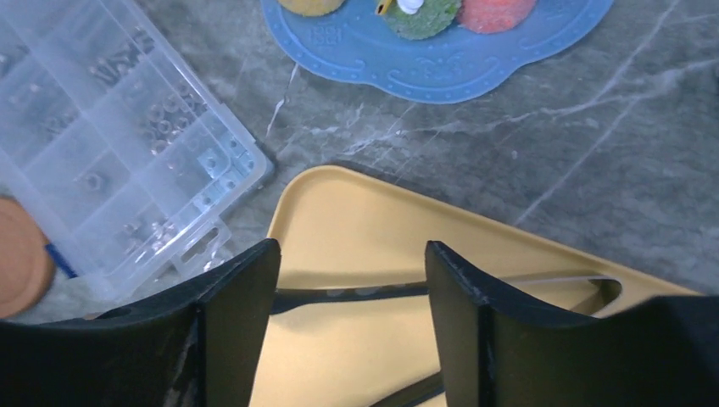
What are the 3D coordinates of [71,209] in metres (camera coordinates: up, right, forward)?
(-0.004, -0.184, 0.227)

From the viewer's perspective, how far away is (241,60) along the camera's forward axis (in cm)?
26.0

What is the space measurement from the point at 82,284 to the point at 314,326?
0.179m

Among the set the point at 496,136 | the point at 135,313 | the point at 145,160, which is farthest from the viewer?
the point at 496,136

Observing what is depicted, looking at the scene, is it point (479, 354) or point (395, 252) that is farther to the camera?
point (395, 252)

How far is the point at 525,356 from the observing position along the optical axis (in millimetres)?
61

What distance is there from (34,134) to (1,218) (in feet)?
0.300

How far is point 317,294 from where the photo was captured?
0.230m

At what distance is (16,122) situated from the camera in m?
0.232

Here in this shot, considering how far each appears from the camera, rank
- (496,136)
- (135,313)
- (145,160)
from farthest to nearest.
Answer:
(496,136)
(145,160)
(135,313)

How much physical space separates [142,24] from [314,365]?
0.249 metres

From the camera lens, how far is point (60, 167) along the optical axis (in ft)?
0.750

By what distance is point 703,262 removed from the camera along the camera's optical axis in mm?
237

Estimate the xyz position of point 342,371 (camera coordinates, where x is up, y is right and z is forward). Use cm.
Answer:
(-11.8, -1.7, 25.4)

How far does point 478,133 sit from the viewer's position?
0.248 m

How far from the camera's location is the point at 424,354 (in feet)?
0.818

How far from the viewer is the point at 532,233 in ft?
0.807

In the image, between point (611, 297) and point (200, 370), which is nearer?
point (200, 370)

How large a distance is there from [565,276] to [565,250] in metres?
0.018

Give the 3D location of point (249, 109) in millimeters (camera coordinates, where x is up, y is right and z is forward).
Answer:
(65, -82, 260)

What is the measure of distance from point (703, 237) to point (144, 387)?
0.312m

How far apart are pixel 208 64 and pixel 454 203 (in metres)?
0.200

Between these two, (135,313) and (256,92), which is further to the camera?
(256,92)
